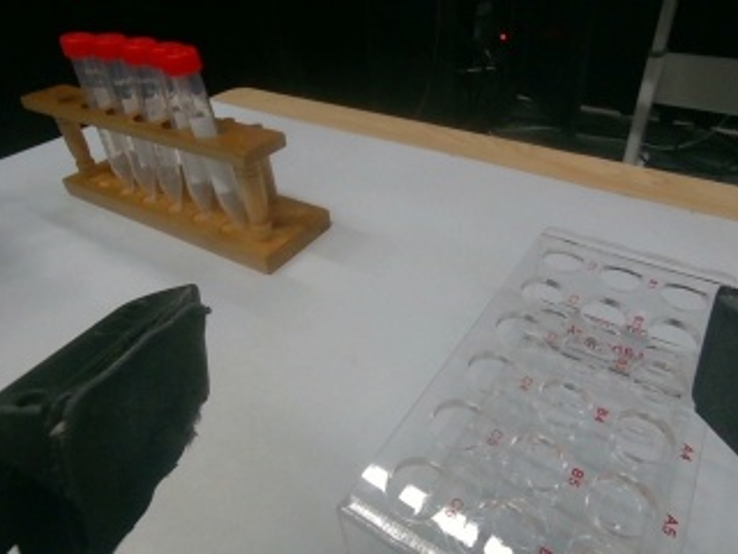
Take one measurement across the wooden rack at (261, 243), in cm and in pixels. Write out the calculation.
True size ≈ 26.2 cm
Edge pixels: (20, 100), (328, 226)
Size in pixels = sqrt((328 - 20)^2 + (226 - 100)^2) = 333 px
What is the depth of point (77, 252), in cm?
36.3
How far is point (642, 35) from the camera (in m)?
1.872
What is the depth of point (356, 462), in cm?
22.1
